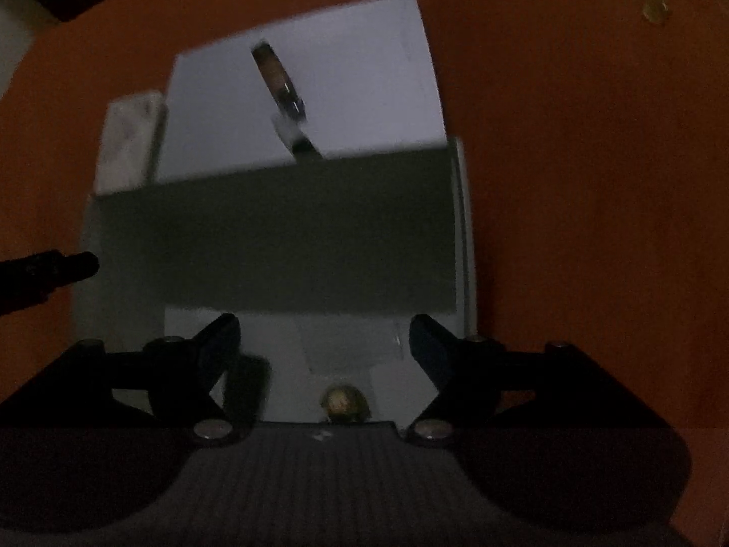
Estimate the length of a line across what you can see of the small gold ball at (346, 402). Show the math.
Real span ≈ 4.3 cm
Endpoints: (320, 404), (368, 402)
Span in the image = √((368 - 320)² + (404 - 402)²) = 48 px
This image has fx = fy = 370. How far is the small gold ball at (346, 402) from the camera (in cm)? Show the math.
Depth = focal length · real span / span in the image = 370 · 4.3 / 48 = 33.1 cm
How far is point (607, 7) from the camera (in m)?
0.324
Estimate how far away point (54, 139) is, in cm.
64.7
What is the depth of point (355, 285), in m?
0.353
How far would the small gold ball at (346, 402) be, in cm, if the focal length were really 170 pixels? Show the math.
Depth = focal length · real span / span in the image = 170 · 4.3 / 48 = 15.2 cm
